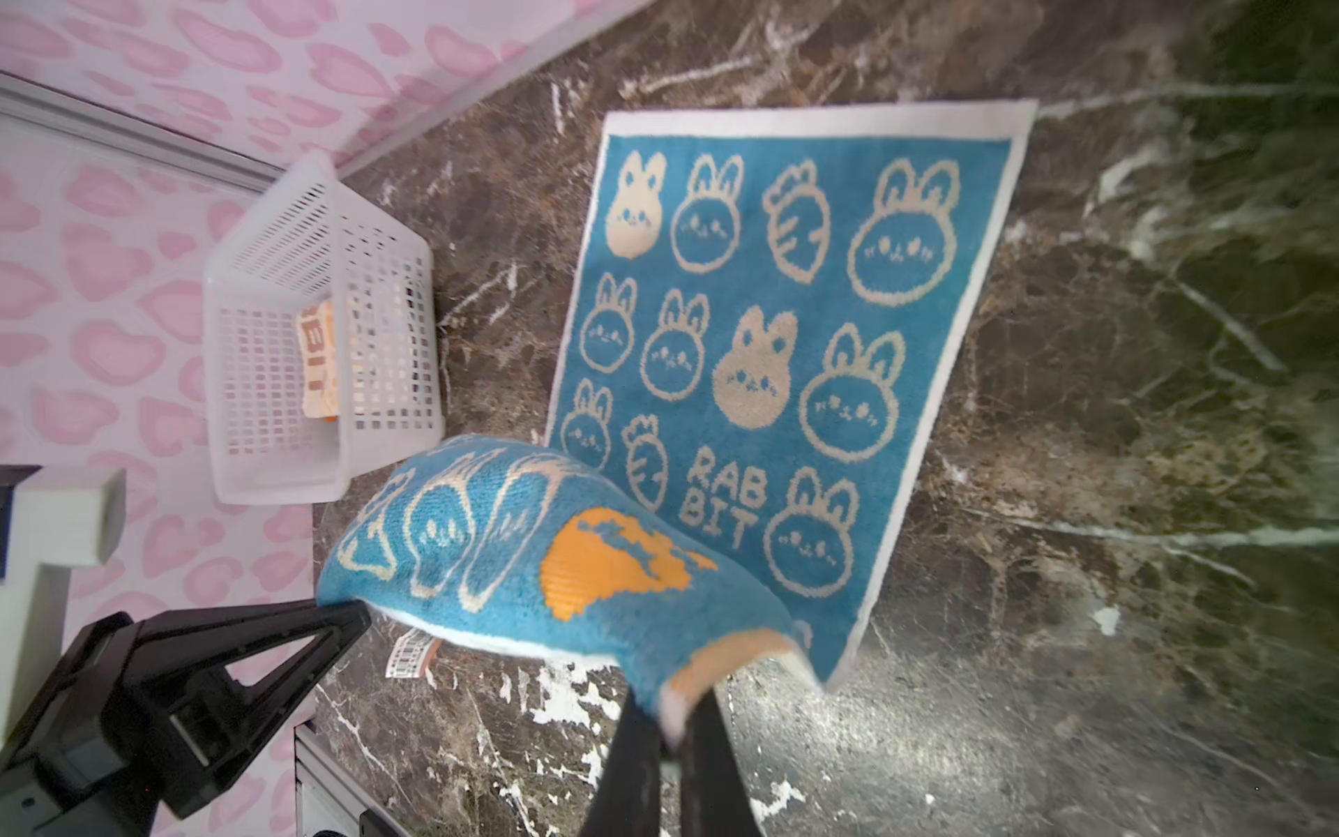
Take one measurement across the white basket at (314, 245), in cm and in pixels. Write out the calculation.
Physical size ≈ 26.4 cm
Edge pixels: (305, 156), (331, 500)
Apparent size = √((331 − 305)² + (500 − 156)²) = 345 px
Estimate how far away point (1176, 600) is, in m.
0.186
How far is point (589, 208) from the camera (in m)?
0.351
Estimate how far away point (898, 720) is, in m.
0.242
